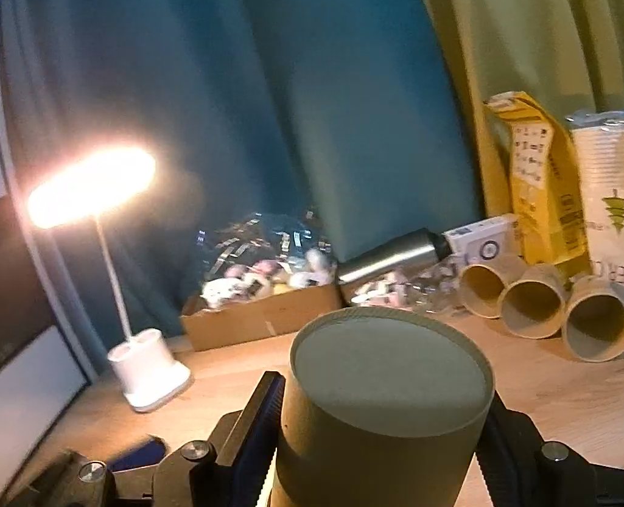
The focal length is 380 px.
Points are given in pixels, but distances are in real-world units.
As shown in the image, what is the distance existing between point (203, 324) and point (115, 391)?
0.201 meters

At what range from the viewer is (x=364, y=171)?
1.787 feet

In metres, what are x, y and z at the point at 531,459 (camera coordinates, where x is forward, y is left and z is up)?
(0.063, -0.047, -0.046)

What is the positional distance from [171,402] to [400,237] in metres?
0.412

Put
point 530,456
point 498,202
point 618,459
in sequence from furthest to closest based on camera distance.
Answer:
point 498,202
point 618,459
point 530,456

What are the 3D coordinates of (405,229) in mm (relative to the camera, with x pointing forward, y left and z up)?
(574, -146, 38)

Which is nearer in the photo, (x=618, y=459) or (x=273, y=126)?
(x=618, y=459)

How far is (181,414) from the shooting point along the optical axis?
16.88 inches

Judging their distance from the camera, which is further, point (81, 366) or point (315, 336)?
point (81, 366)

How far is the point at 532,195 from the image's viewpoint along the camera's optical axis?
423 millimetres

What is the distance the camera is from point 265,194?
0.609 metres

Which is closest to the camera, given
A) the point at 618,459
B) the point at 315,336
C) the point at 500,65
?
the point at 315,336

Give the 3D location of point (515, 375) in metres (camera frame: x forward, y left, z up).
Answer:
(0.307, -0.193, -0.116)

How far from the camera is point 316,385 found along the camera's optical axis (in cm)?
7.8

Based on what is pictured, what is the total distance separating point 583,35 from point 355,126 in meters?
0.421

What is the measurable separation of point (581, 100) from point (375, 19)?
35.1 centimetres

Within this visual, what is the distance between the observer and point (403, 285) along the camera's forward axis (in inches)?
19.14

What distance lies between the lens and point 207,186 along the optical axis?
59.8 cm

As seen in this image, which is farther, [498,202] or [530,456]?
[498,202]

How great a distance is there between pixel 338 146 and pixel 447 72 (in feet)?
0.686

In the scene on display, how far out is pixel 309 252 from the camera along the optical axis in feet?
1.958

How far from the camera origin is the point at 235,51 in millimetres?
544

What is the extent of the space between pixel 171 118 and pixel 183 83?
6.1 cm
